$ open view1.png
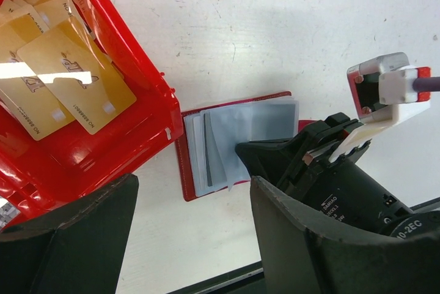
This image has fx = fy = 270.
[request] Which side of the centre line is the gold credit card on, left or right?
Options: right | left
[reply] left
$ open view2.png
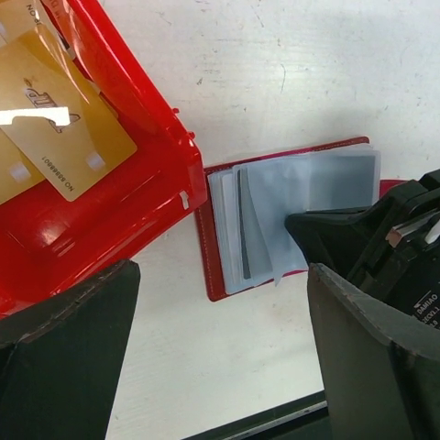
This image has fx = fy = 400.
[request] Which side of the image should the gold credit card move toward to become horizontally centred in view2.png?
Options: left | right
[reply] right
